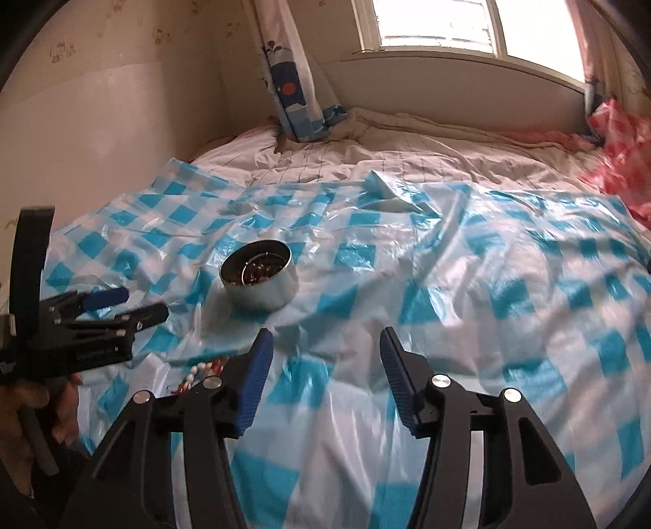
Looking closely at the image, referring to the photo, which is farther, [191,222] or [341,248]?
[191,222]

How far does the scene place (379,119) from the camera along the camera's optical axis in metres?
0.909

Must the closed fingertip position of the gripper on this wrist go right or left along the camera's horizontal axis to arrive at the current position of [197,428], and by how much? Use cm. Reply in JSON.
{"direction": "left", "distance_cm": 3.8}

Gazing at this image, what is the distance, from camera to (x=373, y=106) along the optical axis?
0.908 metres

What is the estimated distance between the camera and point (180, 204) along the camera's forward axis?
0.547 m

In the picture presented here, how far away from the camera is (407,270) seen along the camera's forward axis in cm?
28.4

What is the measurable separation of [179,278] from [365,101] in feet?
3.355

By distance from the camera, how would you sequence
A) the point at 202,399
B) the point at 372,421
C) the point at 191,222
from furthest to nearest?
the point at 191,222 > the point at 372,421 > the point at 202,399

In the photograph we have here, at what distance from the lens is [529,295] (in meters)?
0.218

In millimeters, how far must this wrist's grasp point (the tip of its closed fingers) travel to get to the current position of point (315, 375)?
108

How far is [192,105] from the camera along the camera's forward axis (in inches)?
33.44

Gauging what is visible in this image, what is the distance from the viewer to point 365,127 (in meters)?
0.933

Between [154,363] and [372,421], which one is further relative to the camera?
[154,363]

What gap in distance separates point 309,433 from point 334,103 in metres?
1.133

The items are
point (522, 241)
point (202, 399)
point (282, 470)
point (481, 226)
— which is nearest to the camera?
point (202, 399)

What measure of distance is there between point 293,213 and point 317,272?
22.8 cm

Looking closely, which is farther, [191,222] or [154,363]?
[191,222]

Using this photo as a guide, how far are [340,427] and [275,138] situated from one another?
3.205 feet

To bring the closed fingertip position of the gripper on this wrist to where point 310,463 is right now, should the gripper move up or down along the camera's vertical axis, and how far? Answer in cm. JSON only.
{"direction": "down", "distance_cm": 9.7}

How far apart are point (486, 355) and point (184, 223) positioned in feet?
2.021

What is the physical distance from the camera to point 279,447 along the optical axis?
15.3 cm

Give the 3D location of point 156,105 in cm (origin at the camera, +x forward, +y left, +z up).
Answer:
(67.2, 70.0, 68.9)

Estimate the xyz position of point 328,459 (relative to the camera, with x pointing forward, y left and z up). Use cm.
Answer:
(13.9, -0.1, -13.0)

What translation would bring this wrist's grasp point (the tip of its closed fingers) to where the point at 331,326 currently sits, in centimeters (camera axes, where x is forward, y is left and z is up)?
(12.9, -0.4, -2.0)

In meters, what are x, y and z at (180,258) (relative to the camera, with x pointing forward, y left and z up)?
(0.414, 0.275, 0.028)

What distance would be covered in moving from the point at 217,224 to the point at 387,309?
0.448m

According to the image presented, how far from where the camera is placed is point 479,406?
6.5 cm
